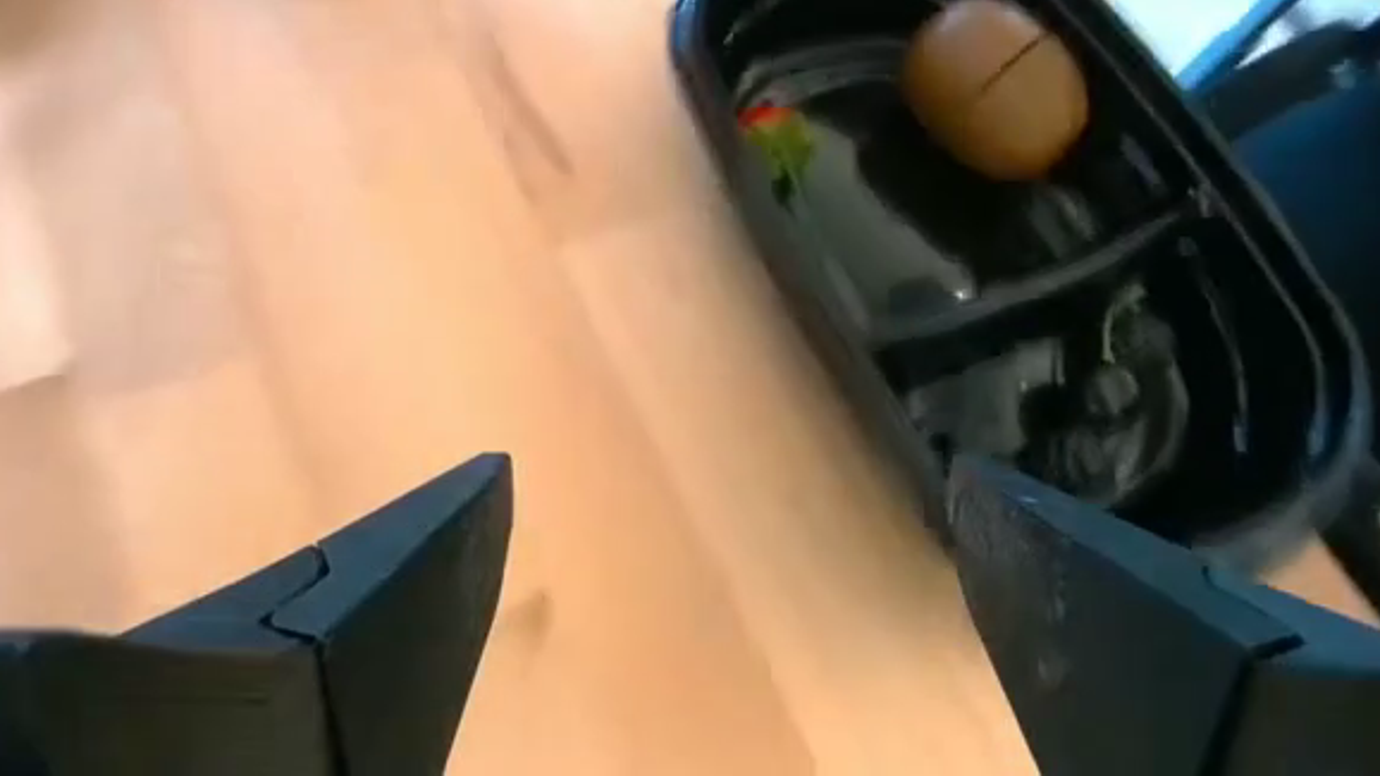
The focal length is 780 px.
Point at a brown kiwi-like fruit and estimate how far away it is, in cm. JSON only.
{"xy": [992, 79], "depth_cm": 25.1}
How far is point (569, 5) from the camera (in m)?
0.294
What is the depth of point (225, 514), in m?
0.208
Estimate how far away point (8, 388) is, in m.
0.214
